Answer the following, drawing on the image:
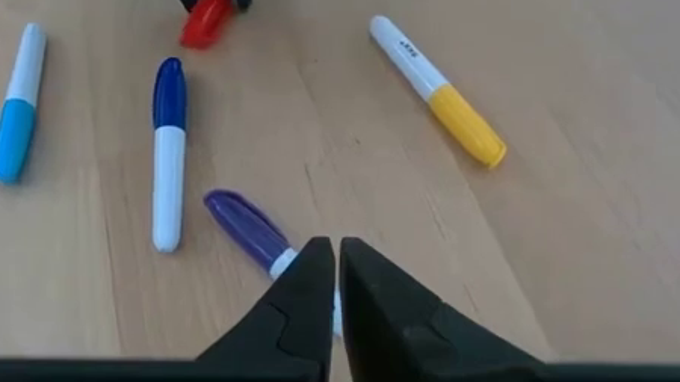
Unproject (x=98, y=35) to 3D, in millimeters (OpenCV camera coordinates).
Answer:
(-119, -77, 231)

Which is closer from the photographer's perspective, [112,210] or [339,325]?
[339,325]

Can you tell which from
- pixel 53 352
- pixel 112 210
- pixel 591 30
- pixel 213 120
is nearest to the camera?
pixel 53 352

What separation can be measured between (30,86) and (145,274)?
10.7 cm

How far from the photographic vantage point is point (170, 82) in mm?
205

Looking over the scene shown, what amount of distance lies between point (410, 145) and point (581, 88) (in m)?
0.08

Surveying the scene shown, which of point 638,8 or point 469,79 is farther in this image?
point 638,8

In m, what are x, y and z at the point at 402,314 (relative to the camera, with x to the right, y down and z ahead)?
(0.009, 0.018, 0.073)

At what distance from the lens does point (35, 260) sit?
0.585 ft

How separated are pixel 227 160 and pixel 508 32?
5.61 inches

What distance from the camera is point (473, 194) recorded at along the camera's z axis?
196 mm

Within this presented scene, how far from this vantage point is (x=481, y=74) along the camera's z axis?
223 mm

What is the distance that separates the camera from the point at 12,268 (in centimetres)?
17.7

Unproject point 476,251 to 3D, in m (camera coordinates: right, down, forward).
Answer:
(0.049, 0.022, 0.186)

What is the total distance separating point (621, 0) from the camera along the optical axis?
0.24m

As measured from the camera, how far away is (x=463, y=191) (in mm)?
197

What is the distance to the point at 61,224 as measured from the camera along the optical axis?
186 millimetres

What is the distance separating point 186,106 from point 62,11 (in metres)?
0.10

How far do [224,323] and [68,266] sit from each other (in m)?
0.07

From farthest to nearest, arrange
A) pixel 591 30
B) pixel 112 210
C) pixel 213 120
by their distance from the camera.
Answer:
pixel 591 30 → pixel 213 120 → pixel 112 210

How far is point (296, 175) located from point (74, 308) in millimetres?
97

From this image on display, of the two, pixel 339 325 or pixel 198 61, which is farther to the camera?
pixel 198 61

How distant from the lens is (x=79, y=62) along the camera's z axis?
0.22 m
